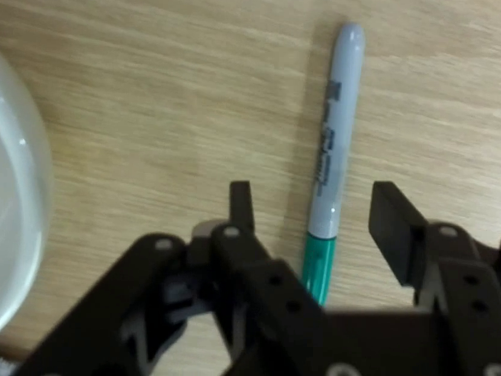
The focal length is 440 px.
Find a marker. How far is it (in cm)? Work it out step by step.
Location: (338, 140)
Opposite edges: (317, 161), (347, 165)
Size in the image = √((347 - 317)² + (165 - 161)²) = 30 px
True size ≈ 1.2 cm
Distance from the camera = focal length × true size / size in the image = 440 × 1.2 / 30 = 17.6 cm
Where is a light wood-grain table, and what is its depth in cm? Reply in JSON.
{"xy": [171, 61], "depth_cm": 16.8}
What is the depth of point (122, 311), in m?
0.093
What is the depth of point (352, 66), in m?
0.166
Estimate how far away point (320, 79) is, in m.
0.172
